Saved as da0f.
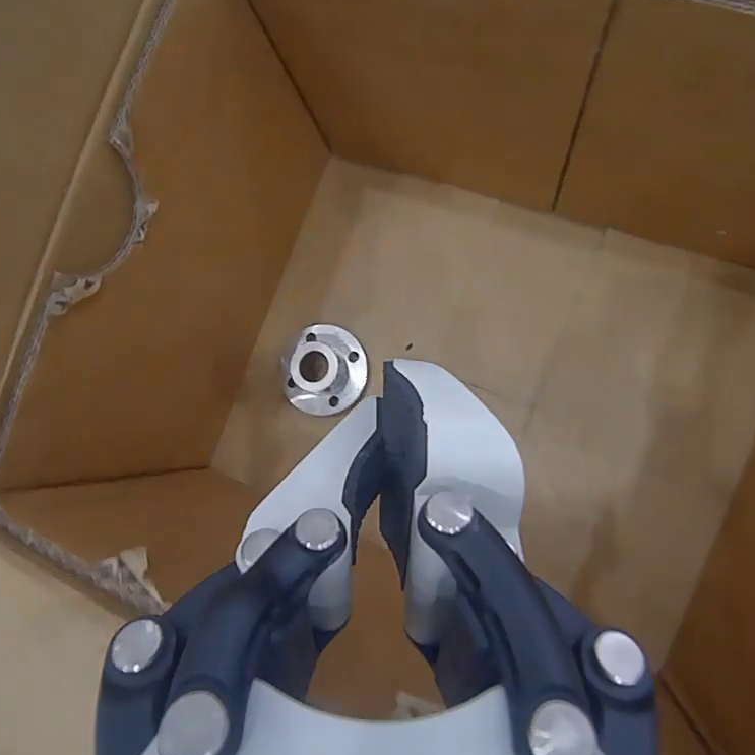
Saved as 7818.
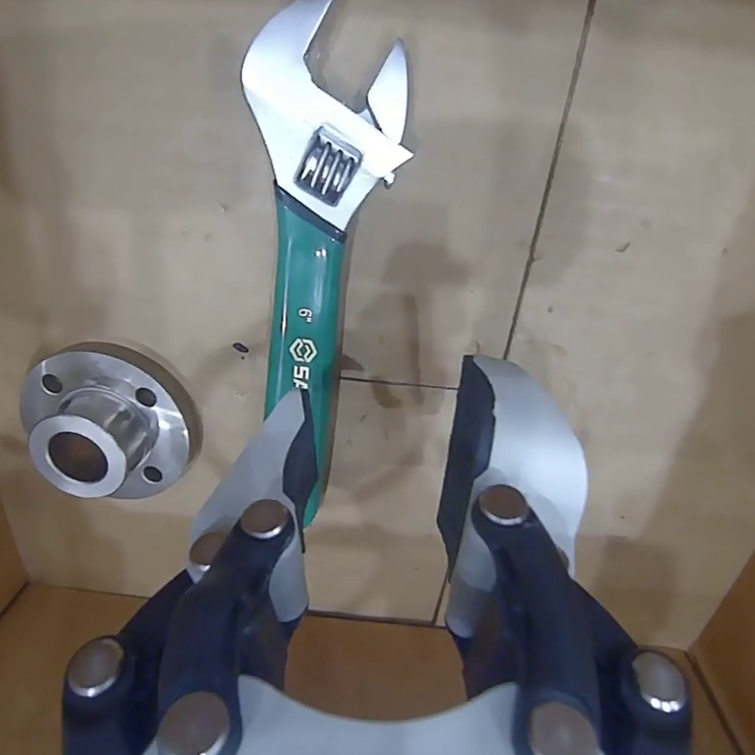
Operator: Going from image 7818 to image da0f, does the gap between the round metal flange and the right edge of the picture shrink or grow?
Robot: Shrink.
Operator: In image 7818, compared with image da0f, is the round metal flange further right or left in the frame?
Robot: Left.
